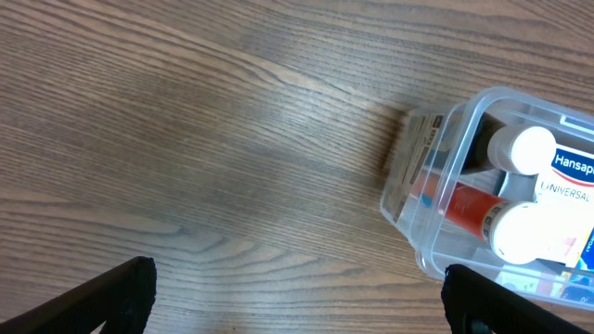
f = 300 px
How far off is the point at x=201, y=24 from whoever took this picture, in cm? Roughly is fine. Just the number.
24
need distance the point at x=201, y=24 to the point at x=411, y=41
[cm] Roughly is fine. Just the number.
18
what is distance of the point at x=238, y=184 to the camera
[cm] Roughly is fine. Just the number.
27
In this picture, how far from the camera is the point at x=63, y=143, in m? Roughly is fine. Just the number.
0.24
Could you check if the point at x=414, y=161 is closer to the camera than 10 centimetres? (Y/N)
N
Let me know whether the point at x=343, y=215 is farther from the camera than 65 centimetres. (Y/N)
N
